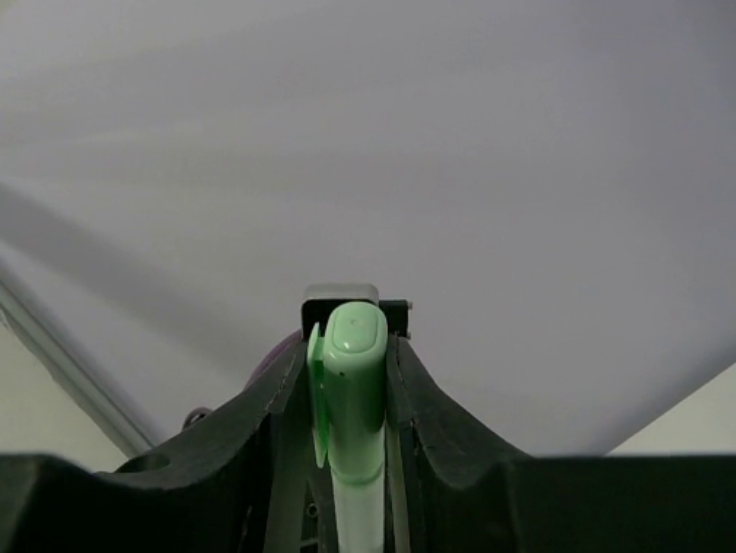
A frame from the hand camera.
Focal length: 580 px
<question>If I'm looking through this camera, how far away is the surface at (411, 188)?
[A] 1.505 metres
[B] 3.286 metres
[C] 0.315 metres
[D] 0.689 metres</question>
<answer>[D]</answer>
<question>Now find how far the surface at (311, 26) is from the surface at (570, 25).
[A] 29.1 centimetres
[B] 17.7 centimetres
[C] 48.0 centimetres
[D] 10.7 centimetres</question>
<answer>[A]</answer>
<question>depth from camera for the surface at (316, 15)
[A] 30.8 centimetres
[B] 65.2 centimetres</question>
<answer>[B]</answer>
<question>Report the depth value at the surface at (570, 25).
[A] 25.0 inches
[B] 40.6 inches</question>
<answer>[A]</answer>
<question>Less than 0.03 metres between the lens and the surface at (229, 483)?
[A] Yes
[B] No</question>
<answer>[B]</answer>
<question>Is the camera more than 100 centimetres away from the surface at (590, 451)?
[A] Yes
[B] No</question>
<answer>[B]</answer>
